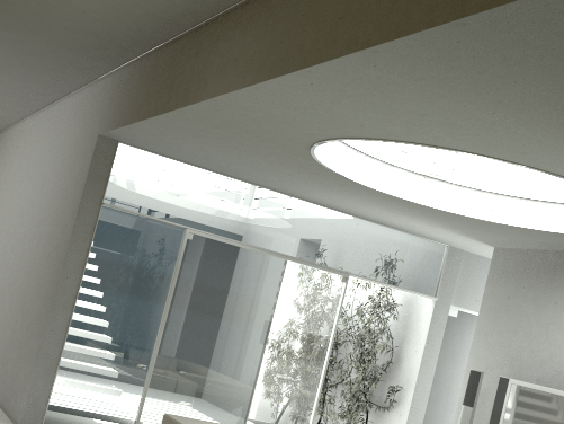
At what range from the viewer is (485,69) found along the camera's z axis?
4291mm

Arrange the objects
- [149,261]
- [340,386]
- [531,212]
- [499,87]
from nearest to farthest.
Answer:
[499,87], [531,212], [149,261], [340,386]

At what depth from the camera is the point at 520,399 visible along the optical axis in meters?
8.51

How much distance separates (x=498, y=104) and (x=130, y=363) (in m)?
5.46

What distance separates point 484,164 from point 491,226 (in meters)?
1.22

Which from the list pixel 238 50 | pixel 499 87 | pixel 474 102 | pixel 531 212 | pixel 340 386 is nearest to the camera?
pixel 499 87

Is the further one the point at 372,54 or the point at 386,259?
the point at 386,259

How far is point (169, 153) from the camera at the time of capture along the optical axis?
922 centimetres

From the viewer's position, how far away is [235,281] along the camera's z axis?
963cm

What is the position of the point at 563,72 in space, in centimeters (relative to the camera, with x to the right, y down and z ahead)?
(115, -57, 406)

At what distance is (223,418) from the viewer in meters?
9.58

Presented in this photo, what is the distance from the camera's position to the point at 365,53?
4.52 meters

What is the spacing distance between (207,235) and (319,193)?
1142mm

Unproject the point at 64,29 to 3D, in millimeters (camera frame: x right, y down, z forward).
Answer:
(-1737, -1453, 8161)

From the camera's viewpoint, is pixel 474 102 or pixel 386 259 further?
pixel 386 259

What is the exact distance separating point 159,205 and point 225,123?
8.24 ft

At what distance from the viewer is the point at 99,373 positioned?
9147 mm

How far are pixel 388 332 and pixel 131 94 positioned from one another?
14.6ft

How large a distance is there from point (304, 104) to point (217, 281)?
4013 mm

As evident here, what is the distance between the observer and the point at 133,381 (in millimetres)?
9267

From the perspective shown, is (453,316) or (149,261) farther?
(453,316)

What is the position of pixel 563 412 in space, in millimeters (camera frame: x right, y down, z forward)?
(2295, 1628, 7988)

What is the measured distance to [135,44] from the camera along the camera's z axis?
26.3 ft
